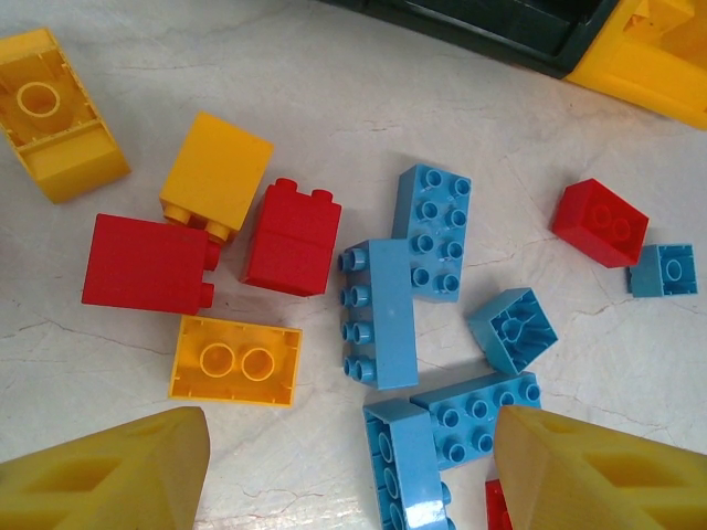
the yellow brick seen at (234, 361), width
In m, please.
Something like 0.030 m.
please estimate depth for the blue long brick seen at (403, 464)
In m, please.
It's roughly 0.179 m from the lens.
